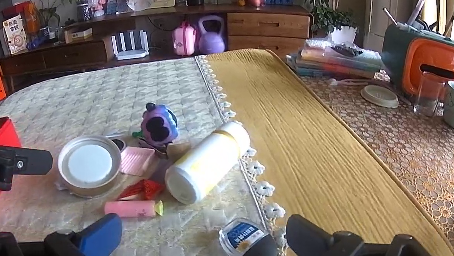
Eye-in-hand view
Edge to edge, how wide is the purple toy at [159, 124]? Answer: 48 millimeters
Please tell me the depth of the pink tube at [147, 206] as seen from the camera. Answer: 265 millimeters
Tell me the distance between the purple toy at [159, 124] and the pink tube at [147, 206]. Answer: 115 millimeters
Estimate the camera's range to the purple toy at [159, 124]. Answer: 342 millimeters
